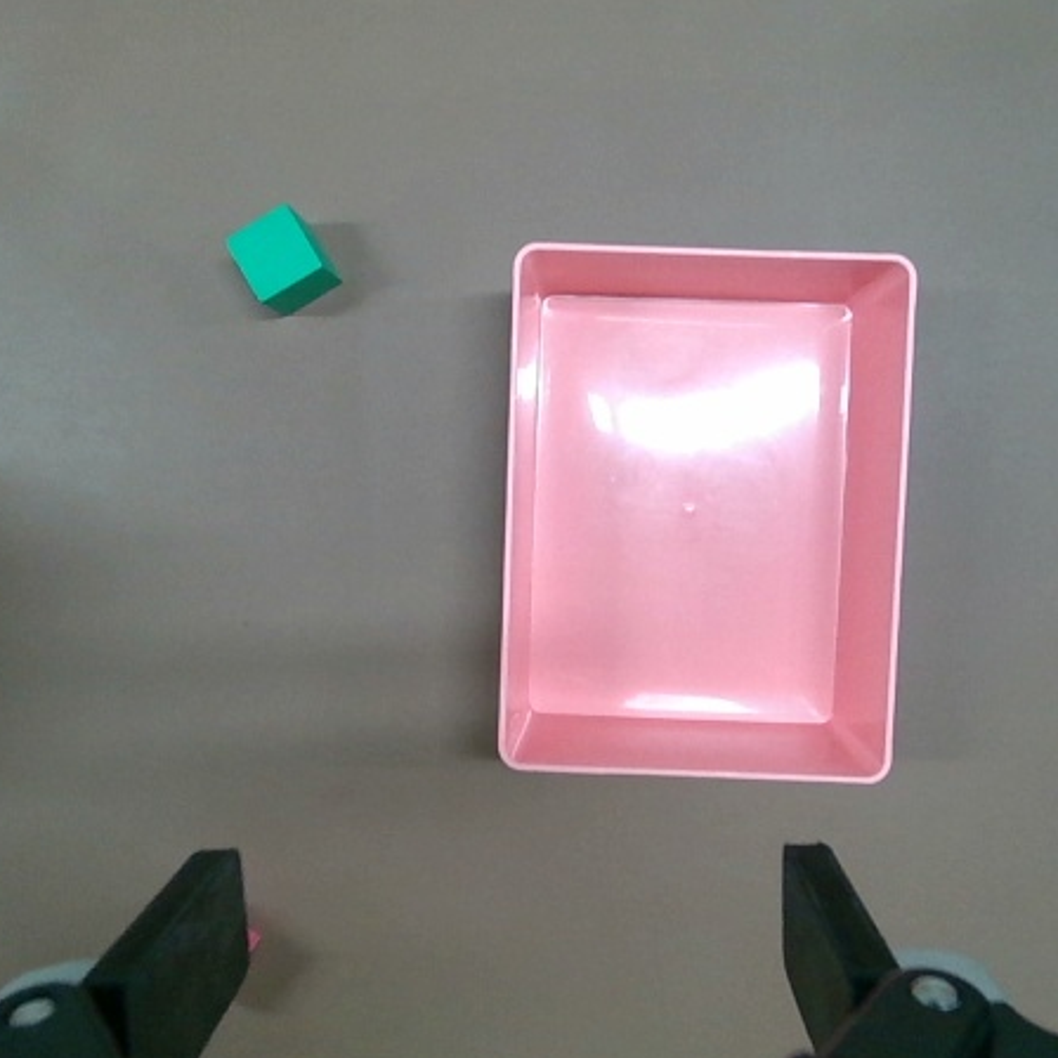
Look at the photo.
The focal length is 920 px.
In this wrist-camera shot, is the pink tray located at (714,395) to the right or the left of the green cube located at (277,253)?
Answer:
right
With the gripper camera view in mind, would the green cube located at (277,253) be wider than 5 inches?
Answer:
nope
